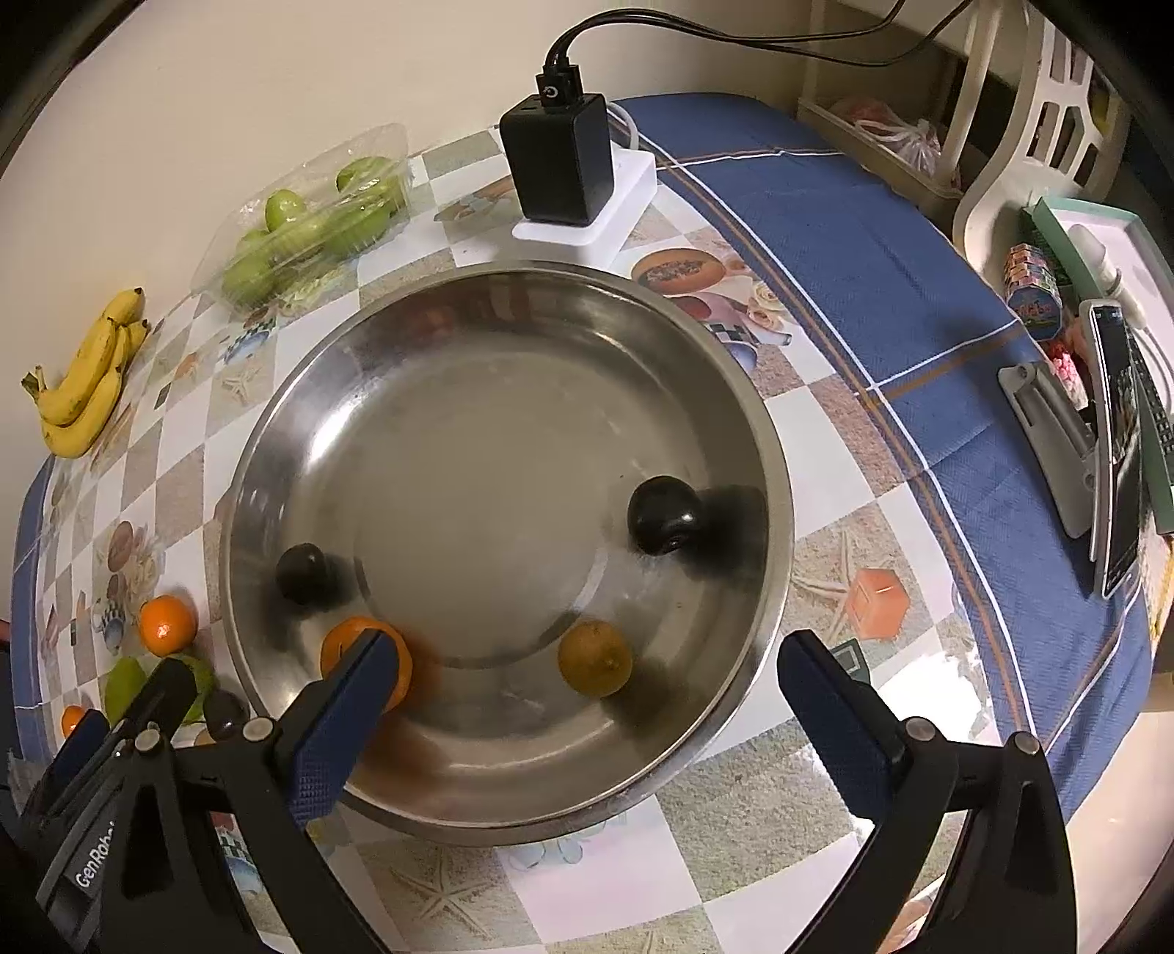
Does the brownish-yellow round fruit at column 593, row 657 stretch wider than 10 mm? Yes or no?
yes
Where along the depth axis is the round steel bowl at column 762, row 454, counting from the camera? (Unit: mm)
142
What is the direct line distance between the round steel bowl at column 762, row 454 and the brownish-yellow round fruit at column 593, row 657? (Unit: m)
0.086
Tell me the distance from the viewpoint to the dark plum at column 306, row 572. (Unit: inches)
6.3
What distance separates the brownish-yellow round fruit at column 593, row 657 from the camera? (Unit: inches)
5.4
